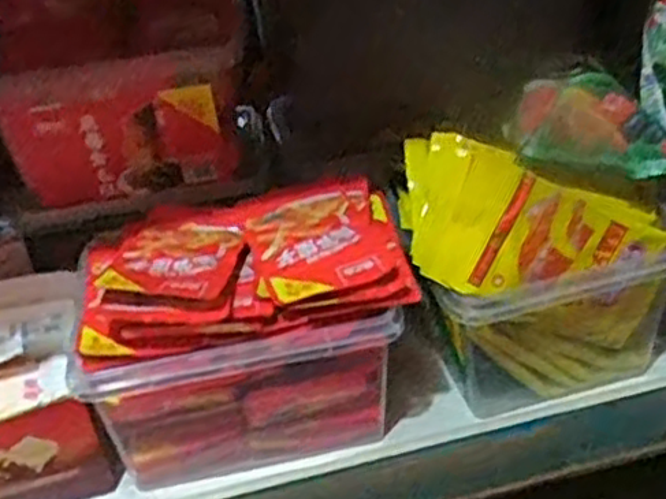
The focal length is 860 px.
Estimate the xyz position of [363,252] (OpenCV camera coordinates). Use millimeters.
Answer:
(17, 2, 491)

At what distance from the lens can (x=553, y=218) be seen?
0.470 metres

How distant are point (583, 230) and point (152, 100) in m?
0.289

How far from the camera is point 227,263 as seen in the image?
0.490m

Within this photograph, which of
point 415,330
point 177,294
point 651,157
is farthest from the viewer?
point 415,330

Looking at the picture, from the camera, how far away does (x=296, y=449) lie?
0.525 metres

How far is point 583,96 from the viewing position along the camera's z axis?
492mm

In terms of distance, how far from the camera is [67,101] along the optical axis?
1.864 ft

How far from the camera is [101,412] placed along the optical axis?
1.561 ft

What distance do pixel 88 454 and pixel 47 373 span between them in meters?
0.059

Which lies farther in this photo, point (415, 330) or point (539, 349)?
point (415, 330)

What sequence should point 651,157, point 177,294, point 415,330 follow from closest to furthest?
point 177,294, point 651,157, point 415,330

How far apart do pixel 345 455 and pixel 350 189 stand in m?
0.167

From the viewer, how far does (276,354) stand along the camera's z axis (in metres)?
0.462

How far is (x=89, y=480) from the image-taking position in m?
0.509

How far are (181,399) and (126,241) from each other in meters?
0.113

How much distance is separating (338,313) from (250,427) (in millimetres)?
97

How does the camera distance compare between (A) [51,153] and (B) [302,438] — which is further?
(A) [51,153]

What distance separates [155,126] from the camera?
0.583 m

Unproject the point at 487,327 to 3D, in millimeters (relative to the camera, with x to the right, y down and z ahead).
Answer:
(88, 44, 488)

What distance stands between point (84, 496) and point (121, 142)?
0.232 meters

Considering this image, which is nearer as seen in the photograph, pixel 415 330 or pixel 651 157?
pixel 651 157

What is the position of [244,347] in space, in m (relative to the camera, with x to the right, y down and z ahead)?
(-0.048, 0.053, 0.461)
